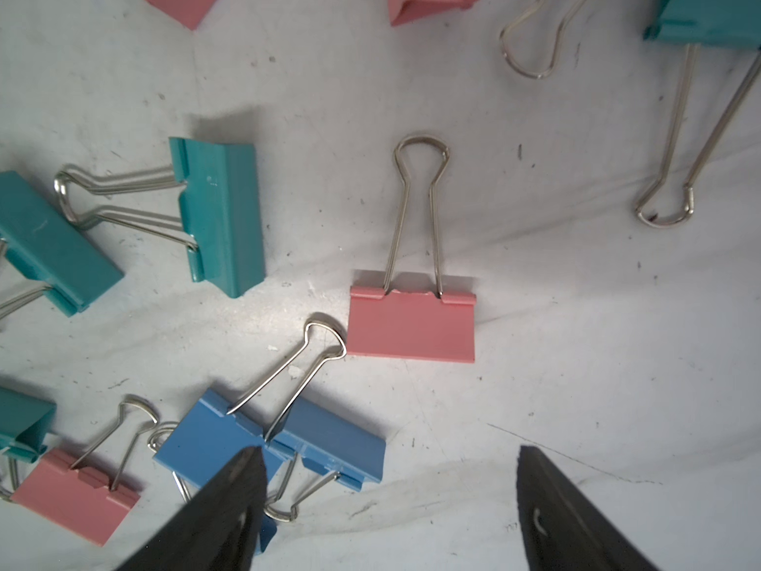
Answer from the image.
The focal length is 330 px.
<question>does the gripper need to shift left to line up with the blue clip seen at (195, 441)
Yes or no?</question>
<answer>yes</answer>
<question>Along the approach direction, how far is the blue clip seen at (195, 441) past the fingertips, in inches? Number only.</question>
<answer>1.5</answer>
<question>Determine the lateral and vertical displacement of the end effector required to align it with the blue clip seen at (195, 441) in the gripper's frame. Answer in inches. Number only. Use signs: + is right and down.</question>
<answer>(-3.5, 1.6)</answer>
